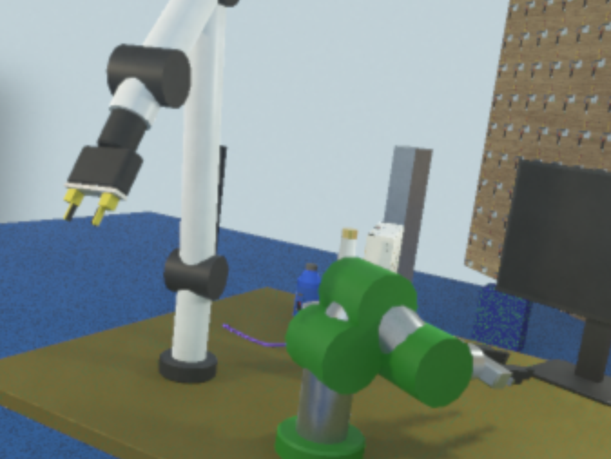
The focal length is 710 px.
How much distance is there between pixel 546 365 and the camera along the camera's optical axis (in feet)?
5.295

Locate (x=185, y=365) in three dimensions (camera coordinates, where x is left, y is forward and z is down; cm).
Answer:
(21.5, 126.9, 24.5)

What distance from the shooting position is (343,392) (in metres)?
0.998

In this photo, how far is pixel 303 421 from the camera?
103.5 centimetres

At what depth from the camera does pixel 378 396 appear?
1.328 meters

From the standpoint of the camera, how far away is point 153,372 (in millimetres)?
1307

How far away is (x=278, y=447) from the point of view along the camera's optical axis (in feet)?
3.415

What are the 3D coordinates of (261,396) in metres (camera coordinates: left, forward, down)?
(0.078, 1.260, 0.298)

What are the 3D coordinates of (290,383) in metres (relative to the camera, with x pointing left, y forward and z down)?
(0.028, 1.338, 0.292)

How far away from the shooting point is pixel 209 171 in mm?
1220

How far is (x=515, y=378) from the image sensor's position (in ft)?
3.790

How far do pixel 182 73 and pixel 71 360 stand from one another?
61.1cm

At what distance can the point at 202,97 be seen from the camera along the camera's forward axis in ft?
3.881
